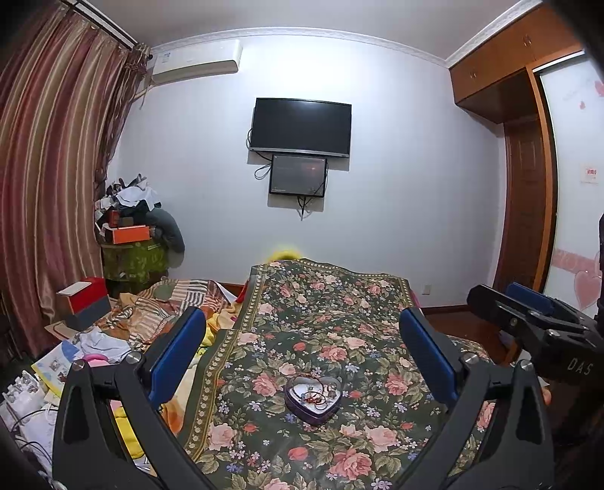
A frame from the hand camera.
How far is the floral bedspread at (x=332, y=302) from me, looking through this camera?
0.88 m
Estimate how far from the lens the point at (x=363, y=49) is.
1.47 m
Quick one: depth of the point at (x=384, y=376)?
0.40 m
Guess how far the point at (x=381, y=339) is from the lens.
0.61 m
What's the distance to the point at (x=264, y=51) from the camera position?
1.47 m
Give the depth of the point at (x=355, y=262) relative to the camera.
1.80 m
depth from camera for the point at (x=229, y=396)
0.33 m
